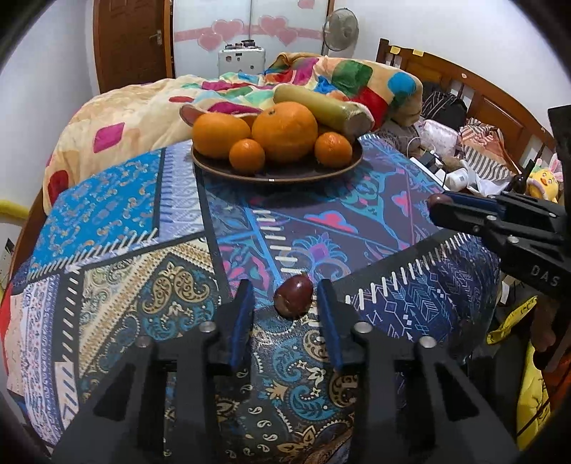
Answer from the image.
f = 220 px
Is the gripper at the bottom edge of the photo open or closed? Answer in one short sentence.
The gripper is open.

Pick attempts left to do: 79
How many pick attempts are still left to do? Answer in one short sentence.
There are 79 pick attempts left to do.

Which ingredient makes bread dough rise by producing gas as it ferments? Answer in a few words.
Yeast

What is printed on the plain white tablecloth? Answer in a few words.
It's patterned and multicoloured, not plain white.

Let's figure out how wide the dark red fruit at (293, 294) is. (Unit: inches)
around 1.0 inches

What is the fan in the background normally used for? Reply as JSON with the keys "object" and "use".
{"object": "fan", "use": "moving air to keep people cool"}

How far away does the dark red fruit at (293, 294) sit from the point where this was shot (inches)?
around 4.6 inches

